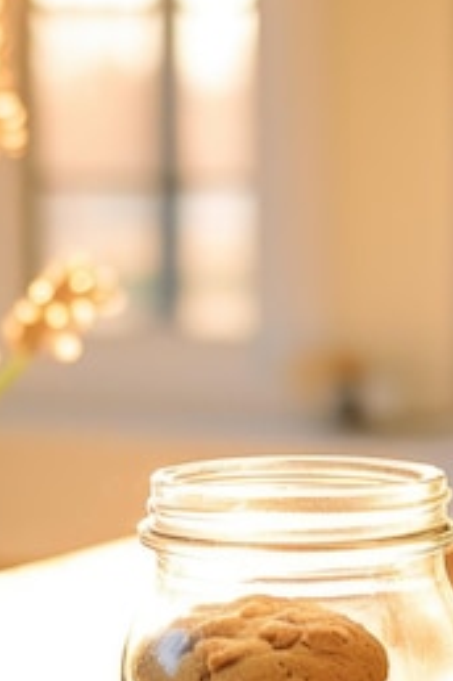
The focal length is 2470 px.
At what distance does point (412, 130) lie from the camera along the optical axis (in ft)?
10.5

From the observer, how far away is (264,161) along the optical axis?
334 centimetres

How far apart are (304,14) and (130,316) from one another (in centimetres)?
49

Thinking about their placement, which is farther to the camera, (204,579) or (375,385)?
(375,385)

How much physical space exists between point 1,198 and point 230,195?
1.07ft

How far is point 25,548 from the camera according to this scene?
2868 millimetres

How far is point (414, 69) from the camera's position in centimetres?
319

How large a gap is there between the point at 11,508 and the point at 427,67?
0.78 meters

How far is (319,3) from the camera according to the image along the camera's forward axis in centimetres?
325

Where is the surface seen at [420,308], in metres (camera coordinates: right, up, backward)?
(0.25, 0.04, -3.22)

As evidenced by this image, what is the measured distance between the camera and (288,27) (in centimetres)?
328

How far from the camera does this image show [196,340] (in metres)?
3.39

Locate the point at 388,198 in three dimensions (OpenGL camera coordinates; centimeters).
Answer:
(21, 18, -322)

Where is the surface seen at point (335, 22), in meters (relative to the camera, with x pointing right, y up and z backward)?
(0.14, 0.41, -3.24)

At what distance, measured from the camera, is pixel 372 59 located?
3.22 metres

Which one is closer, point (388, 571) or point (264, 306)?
point (388, 571)

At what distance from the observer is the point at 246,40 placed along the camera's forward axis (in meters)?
3.38

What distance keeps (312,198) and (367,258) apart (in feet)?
0.37

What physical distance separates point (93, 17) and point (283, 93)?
1.05ft

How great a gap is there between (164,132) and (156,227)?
0.13 meters
